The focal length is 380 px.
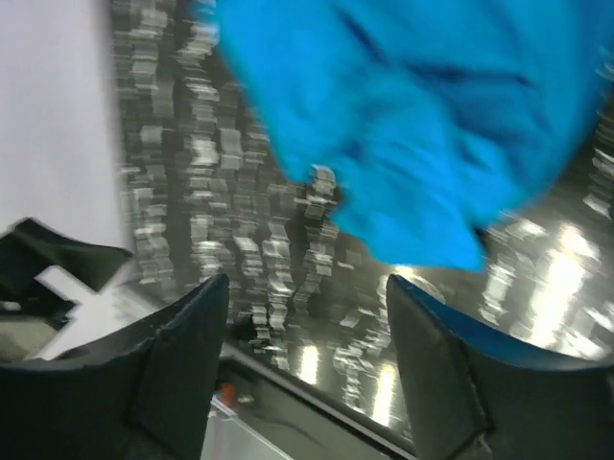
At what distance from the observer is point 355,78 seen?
32.7 centimetres

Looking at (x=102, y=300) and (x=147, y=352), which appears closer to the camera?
(x=147, y=352)

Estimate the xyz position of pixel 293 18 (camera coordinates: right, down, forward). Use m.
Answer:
(-0.017, -0.205, 0.354)

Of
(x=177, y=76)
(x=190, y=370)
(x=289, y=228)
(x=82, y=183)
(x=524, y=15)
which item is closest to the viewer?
(x=190, y=370)

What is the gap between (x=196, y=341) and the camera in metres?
0.107

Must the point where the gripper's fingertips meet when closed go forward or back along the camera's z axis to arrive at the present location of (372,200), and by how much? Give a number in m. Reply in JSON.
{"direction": "forward", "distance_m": 0.185}

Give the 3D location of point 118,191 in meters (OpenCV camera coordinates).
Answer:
(-0.345, -0.077, 0.670)

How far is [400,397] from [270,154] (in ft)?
1.056

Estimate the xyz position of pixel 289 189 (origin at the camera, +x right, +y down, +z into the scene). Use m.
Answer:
(-0.025, -0.053, 0.443)

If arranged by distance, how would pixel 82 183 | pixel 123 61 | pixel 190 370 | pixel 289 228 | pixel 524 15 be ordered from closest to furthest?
pixel 190 370 → pixel 524 15 → pixel 289 228 → pixel 123 61 → pixel 82 183

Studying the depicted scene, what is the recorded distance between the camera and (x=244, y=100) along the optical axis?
1.460 feet

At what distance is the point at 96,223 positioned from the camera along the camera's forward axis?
0.717 m

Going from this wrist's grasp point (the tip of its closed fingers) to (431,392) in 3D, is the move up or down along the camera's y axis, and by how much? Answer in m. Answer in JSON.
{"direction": "down", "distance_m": 0.022}

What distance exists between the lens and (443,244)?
0.326m

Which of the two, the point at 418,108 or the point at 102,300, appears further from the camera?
the point at 102,300

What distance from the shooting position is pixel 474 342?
0.267ft

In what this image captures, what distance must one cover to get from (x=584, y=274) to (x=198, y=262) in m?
0.492

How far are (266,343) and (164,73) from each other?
0.407m

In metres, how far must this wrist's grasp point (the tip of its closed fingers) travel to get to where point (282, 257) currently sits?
0.333

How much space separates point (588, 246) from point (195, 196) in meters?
0.469

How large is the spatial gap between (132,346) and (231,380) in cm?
58.4

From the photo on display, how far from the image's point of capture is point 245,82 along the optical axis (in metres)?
0.430

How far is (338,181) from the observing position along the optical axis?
0.399 meters

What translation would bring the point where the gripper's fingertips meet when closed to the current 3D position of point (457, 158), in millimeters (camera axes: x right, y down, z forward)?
(112, -76, 132)

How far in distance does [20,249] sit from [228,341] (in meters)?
0.332

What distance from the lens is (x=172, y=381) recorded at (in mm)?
89

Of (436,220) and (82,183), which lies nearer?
(436,220)
